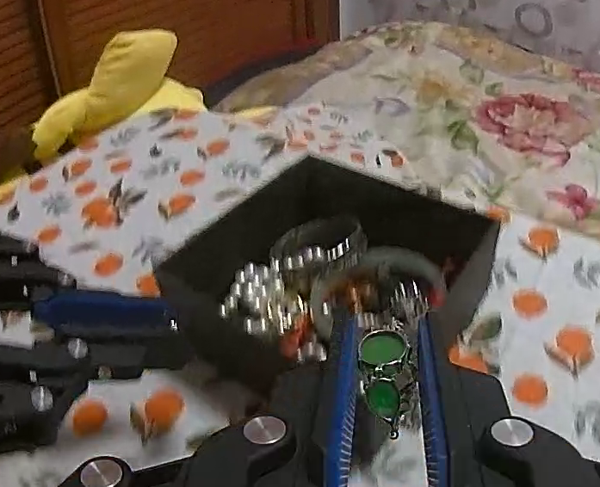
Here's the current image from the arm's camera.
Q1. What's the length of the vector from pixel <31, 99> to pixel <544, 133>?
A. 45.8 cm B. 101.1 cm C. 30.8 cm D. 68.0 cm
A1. B. 101.1 cm

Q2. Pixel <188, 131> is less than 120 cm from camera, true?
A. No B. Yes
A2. B. Yes

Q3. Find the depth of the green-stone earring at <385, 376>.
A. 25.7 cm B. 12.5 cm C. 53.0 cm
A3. B. 12.5 cm

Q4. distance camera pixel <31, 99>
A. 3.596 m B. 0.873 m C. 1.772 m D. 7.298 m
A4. B. 0.873 m

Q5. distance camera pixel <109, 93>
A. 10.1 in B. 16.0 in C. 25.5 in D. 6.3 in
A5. C. 25.5 in

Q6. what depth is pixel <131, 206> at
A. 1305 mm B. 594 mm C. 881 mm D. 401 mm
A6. D. 401 mm

